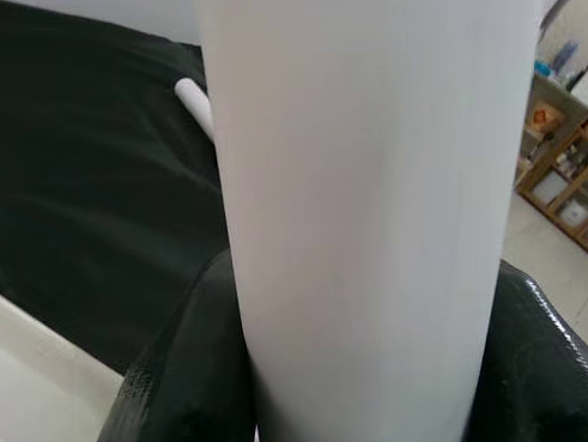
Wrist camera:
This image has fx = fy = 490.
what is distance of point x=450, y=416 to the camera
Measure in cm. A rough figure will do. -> About 6 centimeters.
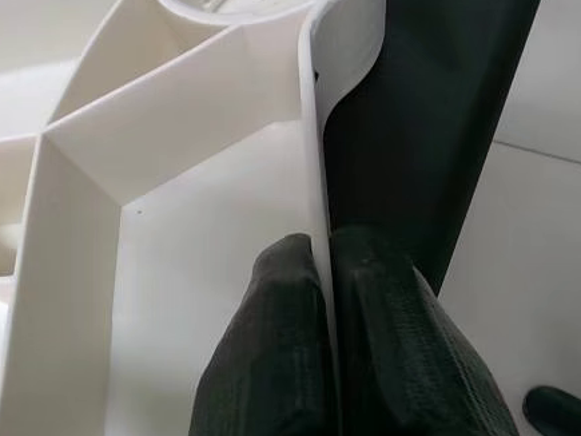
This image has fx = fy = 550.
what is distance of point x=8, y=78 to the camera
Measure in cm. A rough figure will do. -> About 17 centimeters.
